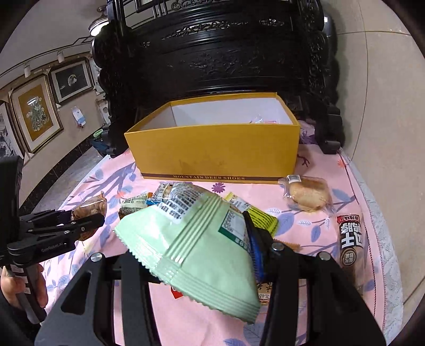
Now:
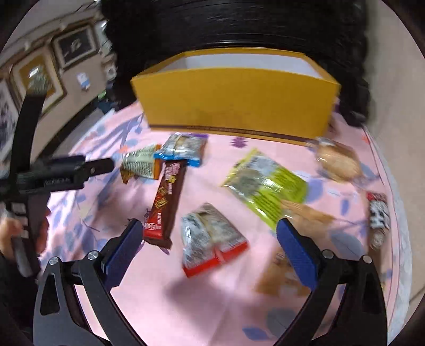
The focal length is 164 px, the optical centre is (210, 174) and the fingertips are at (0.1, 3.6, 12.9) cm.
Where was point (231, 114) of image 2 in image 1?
[211, 163]
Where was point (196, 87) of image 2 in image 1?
[178, 143]
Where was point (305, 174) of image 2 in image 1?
[276, 210]
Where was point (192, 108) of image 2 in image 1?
[178, 160]
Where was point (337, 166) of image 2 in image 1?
[304, 199]
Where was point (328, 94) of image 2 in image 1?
[293, 137]
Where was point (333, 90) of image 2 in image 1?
[298, 132]
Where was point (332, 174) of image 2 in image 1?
[303, 206]
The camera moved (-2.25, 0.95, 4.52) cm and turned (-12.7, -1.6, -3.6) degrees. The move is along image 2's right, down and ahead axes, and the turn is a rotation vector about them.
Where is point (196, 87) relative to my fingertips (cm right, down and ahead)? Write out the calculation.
In image 1: (178, 143)
Lens distortion: too large to triangulate
Depth ≈ 21.3 cm
Right of the camera ≈ -2.1 cm
Down from the camera ≈ -12.5 cm
Offset = (right, down, depth) - fingertips = (-2.1, -12.5, 21.3) - (0.1, 3.6, 12.9) = (-2.2, -16.1, 8.4) cm
Between the fingers? no
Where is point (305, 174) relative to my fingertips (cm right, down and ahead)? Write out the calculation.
In image 1: (276, 210)
Lens distortion: too large to triangulate
Depth ≈ 20.3 cm
Right of the camera ≈ 13.3 cm
Down from the camera ≈ 0.0 cm
Offset = (right, down, depth) - fingertips = (13.3, 0.0, 20.3) - (0.1, 3.6, 12.9) = (13.2, -3.6, 7.4) cm
Between the fingers? no
